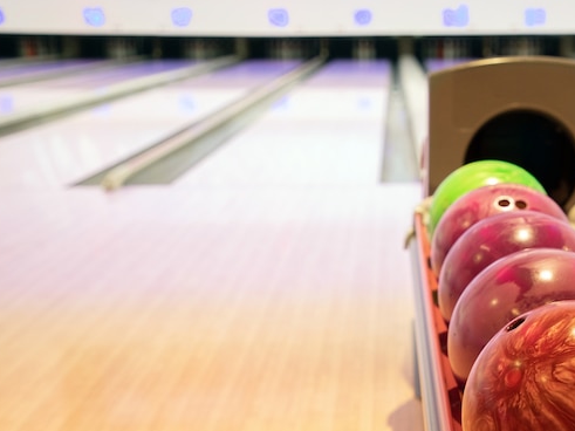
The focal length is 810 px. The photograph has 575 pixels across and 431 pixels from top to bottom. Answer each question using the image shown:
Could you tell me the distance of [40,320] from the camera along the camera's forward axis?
196 cm

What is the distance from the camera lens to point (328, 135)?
4211 mm

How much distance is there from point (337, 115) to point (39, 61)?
4654 millimetres

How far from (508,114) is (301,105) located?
3.23m

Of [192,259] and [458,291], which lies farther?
[192,259]

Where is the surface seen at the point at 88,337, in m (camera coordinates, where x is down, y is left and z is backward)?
(0.28, 0.45, -1.85)

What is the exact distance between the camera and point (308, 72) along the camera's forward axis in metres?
7.27

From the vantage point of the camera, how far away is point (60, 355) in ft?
5.78

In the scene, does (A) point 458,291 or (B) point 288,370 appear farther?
(B) point 288,370

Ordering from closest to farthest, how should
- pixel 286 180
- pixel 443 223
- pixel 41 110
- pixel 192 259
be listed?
pixel 443 223, pixel 192 259, pixel 286 180, pixel 41 110

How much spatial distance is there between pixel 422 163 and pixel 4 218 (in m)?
1.44

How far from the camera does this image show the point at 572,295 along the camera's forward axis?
0.95 metres

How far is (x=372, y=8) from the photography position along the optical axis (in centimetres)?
713

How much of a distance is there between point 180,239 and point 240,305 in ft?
1.97

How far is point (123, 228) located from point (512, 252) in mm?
1734

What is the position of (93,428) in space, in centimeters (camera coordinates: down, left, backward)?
(38, 35, -146)

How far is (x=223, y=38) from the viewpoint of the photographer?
8827 millimetres

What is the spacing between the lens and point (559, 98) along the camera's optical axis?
199 cm

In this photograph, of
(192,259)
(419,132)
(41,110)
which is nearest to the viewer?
(192,259)

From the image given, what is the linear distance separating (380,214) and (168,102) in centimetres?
318

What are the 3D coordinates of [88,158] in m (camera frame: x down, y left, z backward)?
(-0.26, 0.93, -3.82)

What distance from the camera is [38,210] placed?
2.93 m
